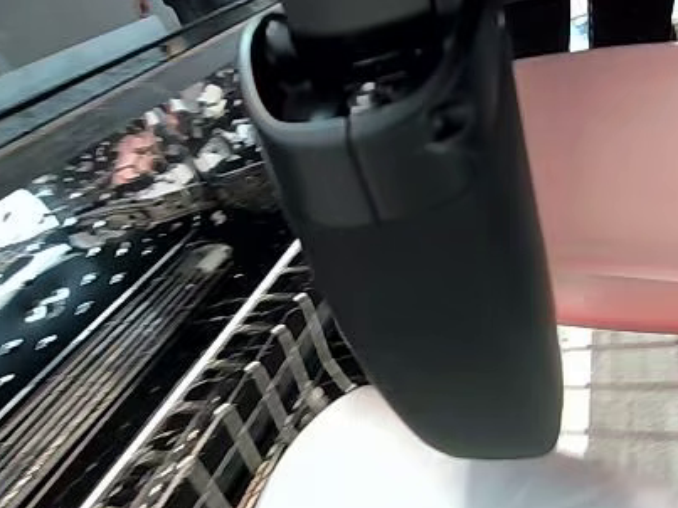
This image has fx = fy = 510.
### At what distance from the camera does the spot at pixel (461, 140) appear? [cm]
4.8 centimetres.

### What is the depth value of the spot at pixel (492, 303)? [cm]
5.8 centimetres.

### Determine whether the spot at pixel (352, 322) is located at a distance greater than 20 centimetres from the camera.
No.

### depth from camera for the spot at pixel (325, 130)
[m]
0.050 metres.

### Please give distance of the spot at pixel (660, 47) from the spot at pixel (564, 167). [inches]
0.9 inches.

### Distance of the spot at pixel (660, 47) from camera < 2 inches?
No.

